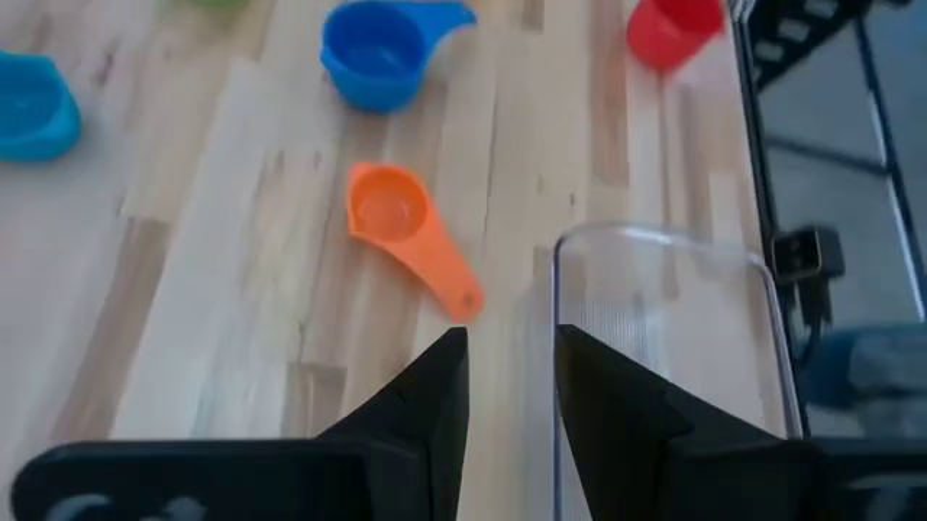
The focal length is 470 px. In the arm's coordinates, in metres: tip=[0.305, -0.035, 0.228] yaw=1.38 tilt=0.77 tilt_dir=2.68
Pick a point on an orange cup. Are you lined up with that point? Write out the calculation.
Orange cup: pixel (394, 219)
Going straight down, the gripper lands at: (398, 417)
Error right in the picture ≈ -0.013 m
Error up in the picture ≈ 0.139 m
Picture right, in the arm's axes = (cos(yaw), sin(yaw)) = (cos(1.38), sin(1.38)) = (0.190, 0.982)
Picture up, in the arm's axes = (-sin(yaw), cos(yaw)) = (-0.982, 0.190)
Move = error right × picture right + error up × picture up = -0.013 × (0.190, 0.982) + 0.139 × (-0.982, 0.190) = (-0.139, 0.014) m
Target = tip + move = (0.305, -0.035) + (-0.139, 0.014) = (0.166, -0.021) m
Length of the move = √((-0.139)² + 0.014²) = 0.140 m
Lined up (within 0.02 m)? 0.140 ≥ 0.02, so no
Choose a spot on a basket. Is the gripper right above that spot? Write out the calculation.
Basket: pixel (667, 333)
Going straight down, the gripper lands at: (398, 417)
Error right in the picture ≈ 0.220 m
Error up in the picture ≈ 0.070 m
Picture right, in the arm's axes = (cos(yaw), sin(yaw)) = (cos(1.38), sin(1.38)) = (0.190, 0.982)
Picture up, in the arm's axes = (-sin(yaw), cos(yaw)) = (-0.982, 0.190)
Move = error right × picture right + error up × picture up = 0.220 × (0.190, 0.982) + 0.070 × (-0.982, 0.190) = (-0.027, 0.229) m
Target = tip + move = (0.305, -0.035) + (-0.027, 0.229) = (0.278, 0.194) m
Length of the move = √((-0.027)² + 0.229²) = 0.231 m
Lined up (within 0.02 m)? 0.231 ≥ 0.02, so no
